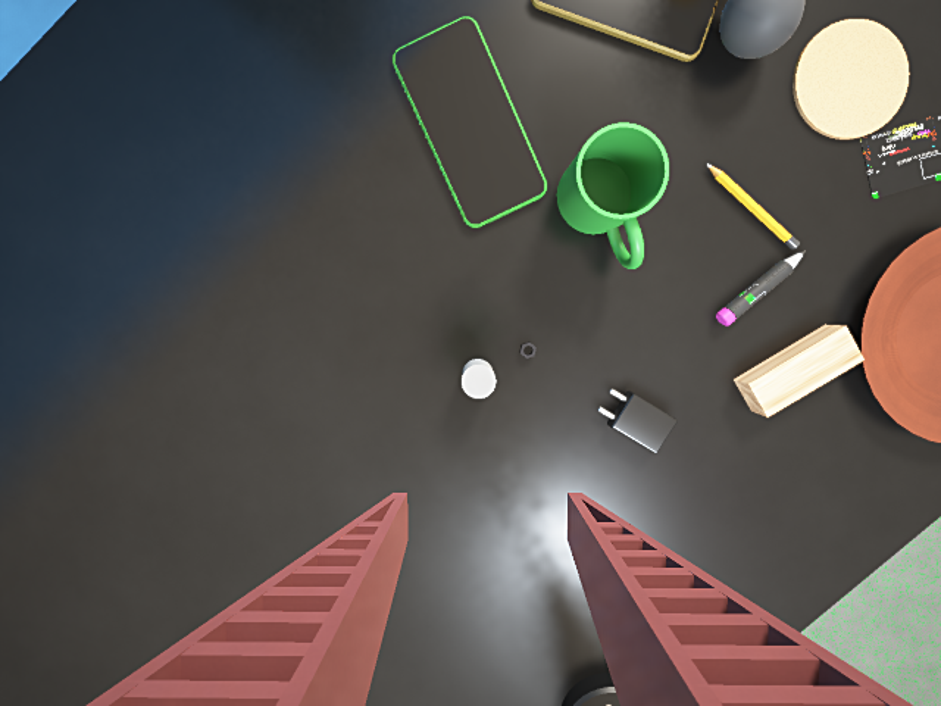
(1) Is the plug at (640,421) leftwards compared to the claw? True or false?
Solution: false
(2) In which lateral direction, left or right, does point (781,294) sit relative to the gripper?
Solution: I'd say right.
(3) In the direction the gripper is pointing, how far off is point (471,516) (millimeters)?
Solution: 275 mm or so.
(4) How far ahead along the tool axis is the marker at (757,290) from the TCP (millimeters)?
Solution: 266 mm along the approach axis.
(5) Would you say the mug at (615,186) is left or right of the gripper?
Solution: Right, no doubt.
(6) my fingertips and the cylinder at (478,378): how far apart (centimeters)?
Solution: Around 23.4 cm to the cylinder at (478,378).
